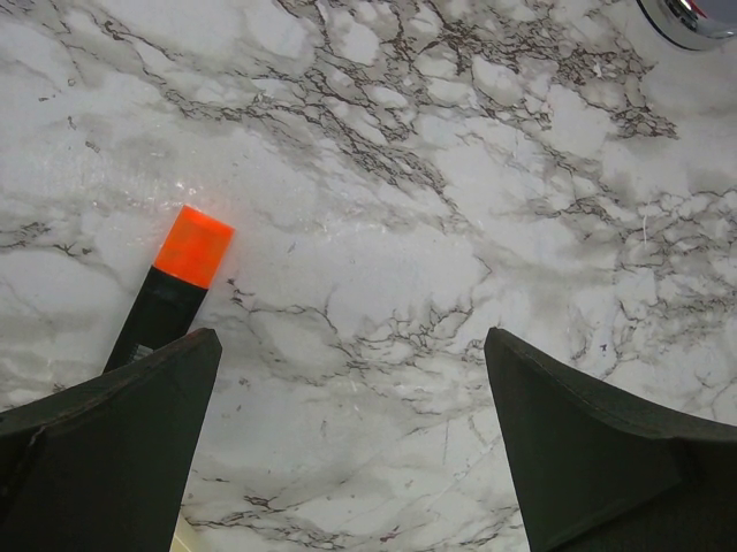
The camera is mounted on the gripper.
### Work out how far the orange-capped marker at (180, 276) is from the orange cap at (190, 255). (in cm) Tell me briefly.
They're about 1.1 centimetres apart.

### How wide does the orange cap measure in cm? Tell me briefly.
Best guess: 2.6 centimetres.

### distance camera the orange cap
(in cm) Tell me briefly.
About 21.0 centimetres from the camera.

